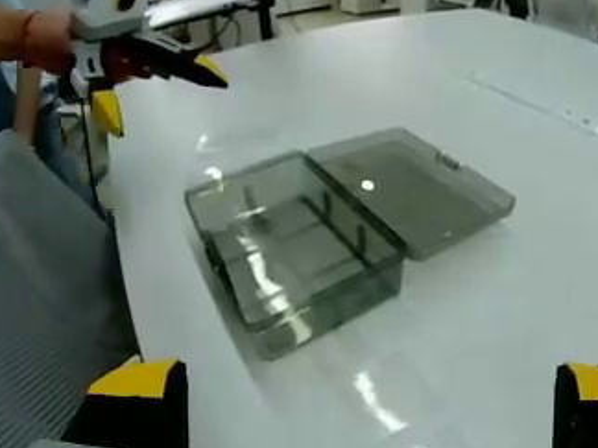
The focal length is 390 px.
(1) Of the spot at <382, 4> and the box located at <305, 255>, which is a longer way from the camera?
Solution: The spot at <382, 4>
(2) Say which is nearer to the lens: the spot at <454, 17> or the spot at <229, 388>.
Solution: The spot at <229, 388>
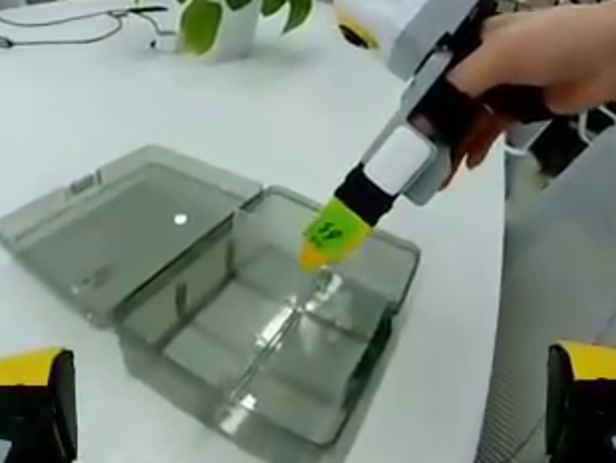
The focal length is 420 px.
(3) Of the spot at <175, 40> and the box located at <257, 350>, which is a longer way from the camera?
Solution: The spot at <175, 40>
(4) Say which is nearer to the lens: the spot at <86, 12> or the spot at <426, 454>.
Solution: The spot at <426, 454>
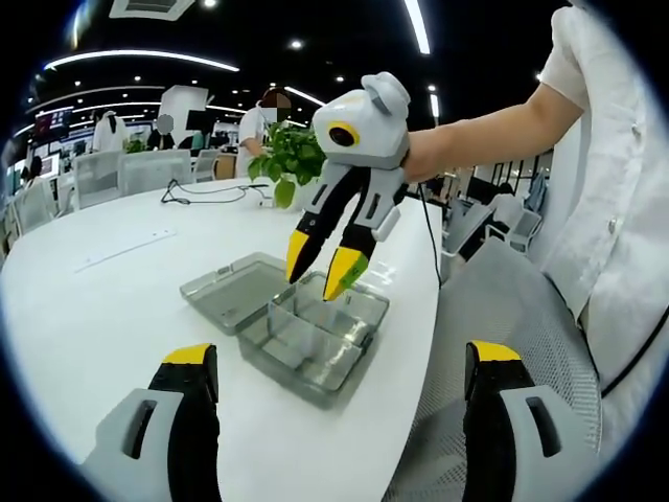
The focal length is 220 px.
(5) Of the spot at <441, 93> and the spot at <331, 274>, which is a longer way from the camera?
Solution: The spot at <441, 93>
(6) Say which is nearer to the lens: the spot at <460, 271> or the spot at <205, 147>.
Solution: The spot at <460, 271>
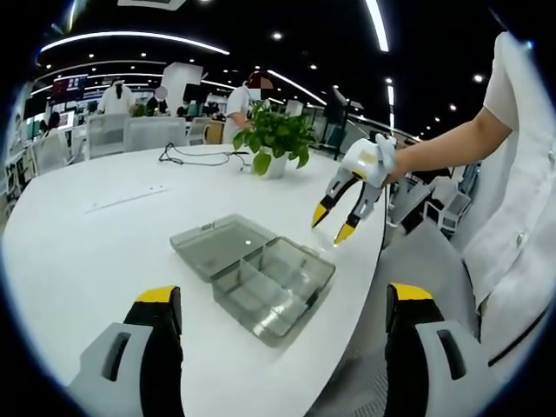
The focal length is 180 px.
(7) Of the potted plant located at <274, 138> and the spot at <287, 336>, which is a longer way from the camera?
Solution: The potted plant located at <274, 138>
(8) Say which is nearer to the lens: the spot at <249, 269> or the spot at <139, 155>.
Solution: The spot at <249, 269>
